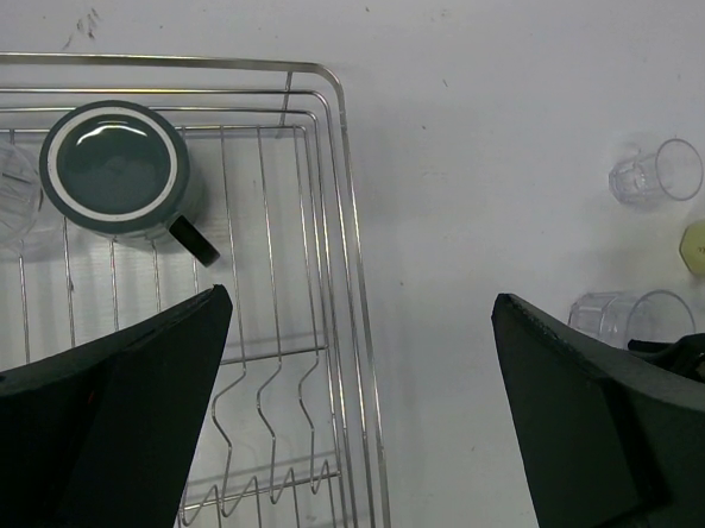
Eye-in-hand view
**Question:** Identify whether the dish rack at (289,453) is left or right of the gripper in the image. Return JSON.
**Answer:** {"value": "left"}

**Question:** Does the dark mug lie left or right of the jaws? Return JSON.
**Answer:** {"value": "left"}

